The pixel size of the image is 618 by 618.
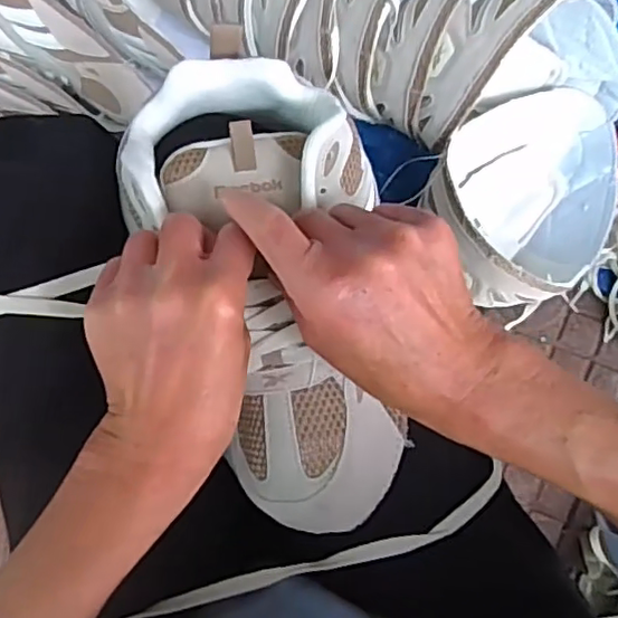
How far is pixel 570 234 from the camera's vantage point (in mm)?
646

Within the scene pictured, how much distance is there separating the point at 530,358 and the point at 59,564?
209mm

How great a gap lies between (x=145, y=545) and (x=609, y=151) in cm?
59.9

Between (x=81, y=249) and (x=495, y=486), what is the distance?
0.253m

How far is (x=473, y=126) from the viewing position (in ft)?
2.160

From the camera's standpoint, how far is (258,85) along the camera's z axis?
34.1 cm

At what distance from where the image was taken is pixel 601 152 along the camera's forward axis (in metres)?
0.677

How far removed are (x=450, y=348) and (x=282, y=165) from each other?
126 millimetres

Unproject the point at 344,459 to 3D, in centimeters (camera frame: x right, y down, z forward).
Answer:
(1.6, 7.3, 33.6)

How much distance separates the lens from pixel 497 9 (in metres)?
0.524

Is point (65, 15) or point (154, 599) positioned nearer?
point (154, 599)

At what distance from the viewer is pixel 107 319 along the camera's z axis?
0.893 feet

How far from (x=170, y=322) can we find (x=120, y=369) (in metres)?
0.032

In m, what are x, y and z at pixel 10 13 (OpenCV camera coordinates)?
(-0.264, -0.261, 0.547)

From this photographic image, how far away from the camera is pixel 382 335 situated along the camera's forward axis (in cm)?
26.5

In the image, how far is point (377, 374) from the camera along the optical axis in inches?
10.73

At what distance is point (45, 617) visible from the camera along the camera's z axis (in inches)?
10.14

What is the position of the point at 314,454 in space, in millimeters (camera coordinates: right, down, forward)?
(1, 70, 333)

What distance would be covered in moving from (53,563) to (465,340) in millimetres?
189
